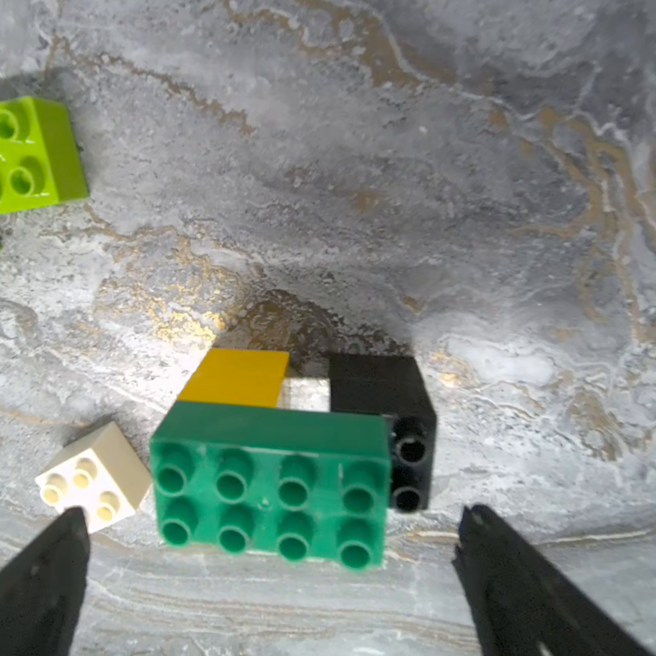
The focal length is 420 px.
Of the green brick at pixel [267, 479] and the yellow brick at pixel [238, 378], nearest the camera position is the green brick.
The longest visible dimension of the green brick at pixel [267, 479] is 2 inches.
